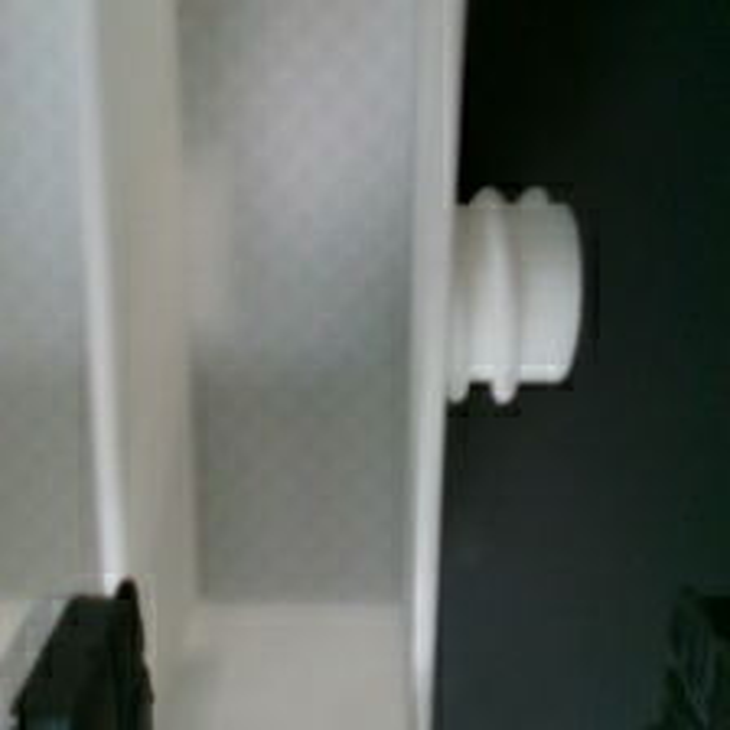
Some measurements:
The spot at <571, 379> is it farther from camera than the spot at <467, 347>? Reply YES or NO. YES
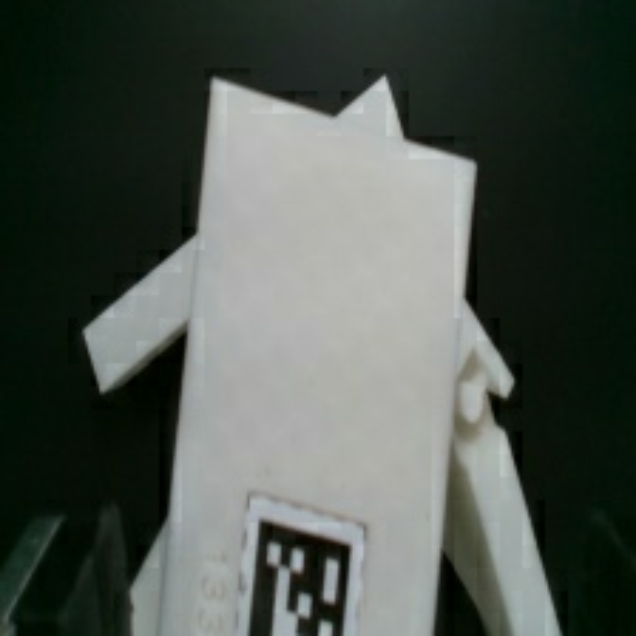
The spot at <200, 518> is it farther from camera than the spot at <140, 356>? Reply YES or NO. NO
